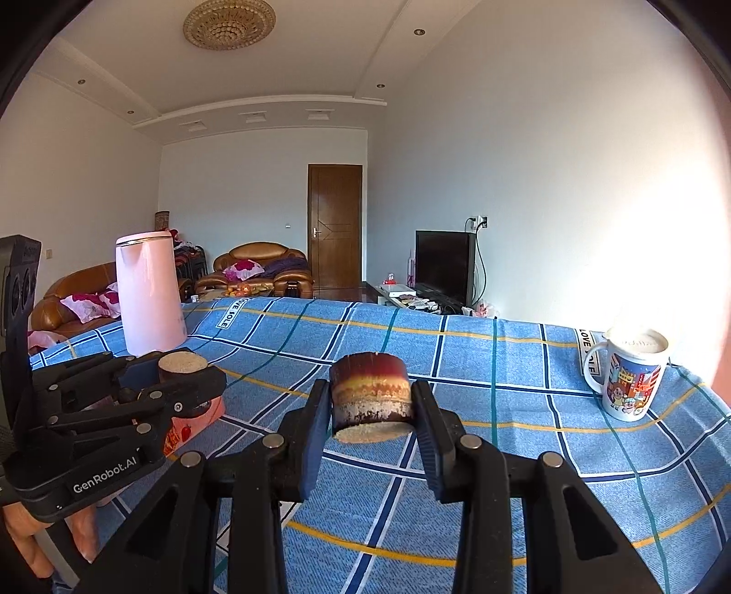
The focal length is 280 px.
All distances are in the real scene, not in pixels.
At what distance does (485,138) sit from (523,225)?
66.2 cm

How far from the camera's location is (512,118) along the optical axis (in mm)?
1123

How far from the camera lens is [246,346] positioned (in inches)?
17.04

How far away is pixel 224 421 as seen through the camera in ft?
0.837

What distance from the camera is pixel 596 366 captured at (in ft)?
0.945

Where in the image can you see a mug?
(633, 373)

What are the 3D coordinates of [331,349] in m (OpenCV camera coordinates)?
(-0.055, 0.051, 0.406)

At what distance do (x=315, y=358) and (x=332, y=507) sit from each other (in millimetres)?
246

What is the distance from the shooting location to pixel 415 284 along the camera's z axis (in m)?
2.284

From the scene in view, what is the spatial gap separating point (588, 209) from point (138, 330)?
1.471m

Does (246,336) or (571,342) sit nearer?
(571,342)

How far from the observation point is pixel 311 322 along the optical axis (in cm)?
45.2

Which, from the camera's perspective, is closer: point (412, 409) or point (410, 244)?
point (412, 409)

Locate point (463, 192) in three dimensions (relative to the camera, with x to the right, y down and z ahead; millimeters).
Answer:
(661, -857, 1753)

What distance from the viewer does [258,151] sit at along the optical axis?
3.631 metres

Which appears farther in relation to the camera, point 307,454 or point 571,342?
point 571,342

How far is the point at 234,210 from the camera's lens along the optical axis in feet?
12.382

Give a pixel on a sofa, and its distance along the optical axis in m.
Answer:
[259,251], 3.661 m

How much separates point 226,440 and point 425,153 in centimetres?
262.6
